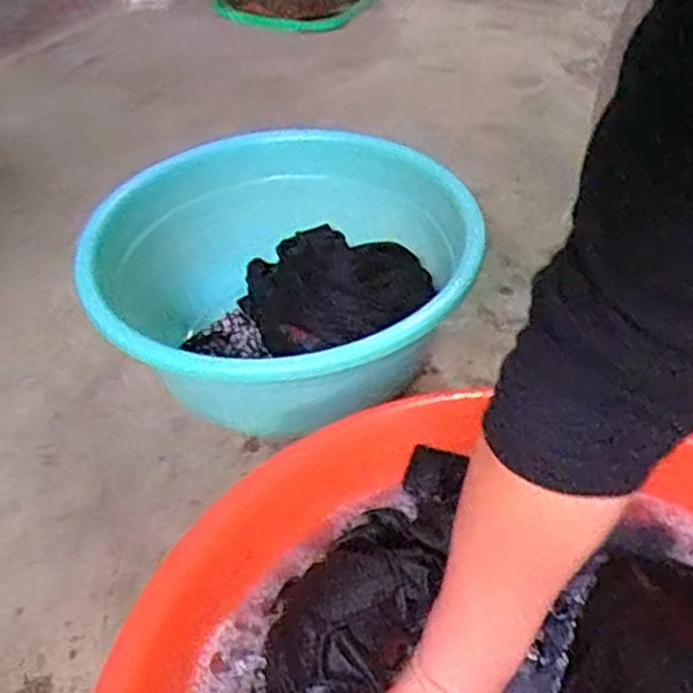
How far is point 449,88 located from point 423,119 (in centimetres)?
8.8

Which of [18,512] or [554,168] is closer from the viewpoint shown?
[18,512]

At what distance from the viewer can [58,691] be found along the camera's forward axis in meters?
0.540

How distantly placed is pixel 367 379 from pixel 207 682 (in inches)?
10.79

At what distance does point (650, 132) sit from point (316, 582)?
1.055 ft

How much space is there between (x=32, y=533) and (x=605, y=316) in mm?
526

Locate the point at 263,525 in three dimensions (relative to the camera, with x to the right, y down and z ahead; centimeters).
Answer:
(-5.6, 11.9, 49.0)

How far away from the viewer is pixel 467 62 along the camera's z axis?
3.894ft

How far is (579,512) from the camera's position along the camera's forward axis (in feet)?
1.143

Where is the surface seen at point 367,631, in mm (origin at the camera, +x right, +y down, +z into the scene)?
(13, 168, 434)

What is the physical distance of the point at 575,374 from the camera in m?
0.323

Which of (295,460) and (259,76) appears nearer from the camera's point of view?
(295,460)

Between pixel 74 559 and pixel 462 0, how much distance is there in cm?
127.7

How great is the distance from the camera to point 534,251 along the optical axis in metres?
0.898

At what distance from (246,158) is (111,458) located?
341mm

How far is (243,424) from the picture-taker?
658mm

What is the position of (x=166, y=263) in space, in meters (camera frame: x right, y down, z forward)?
(-0.190, -0.088, 0.774)

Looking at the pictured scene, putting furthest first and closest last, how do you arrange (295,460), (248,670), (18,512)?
(18,512) → (295,460) → (248,670)

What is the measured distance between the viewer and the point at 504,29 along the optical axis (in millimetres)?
1277

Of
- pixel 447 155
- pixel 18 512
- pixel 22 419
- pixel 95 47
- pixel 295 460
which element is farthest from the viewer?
pixel 95 47

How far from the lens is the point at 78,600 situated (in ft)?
1.925

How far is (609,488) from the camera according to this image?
0.344 m

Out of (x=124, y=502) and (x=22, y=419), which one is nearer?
(x=124, y=502)
